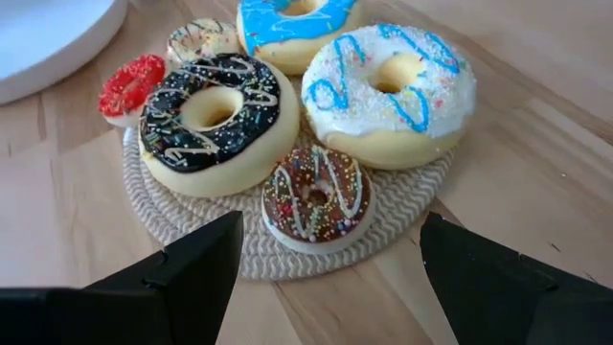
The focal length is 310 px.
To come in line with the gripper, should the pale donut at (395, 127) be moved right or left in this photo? Left.
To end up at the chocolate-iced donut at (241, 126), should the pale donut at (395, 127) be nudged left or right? Left.
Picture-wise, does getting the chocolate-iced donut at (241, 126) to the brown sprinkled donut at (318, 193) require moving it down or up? Down.
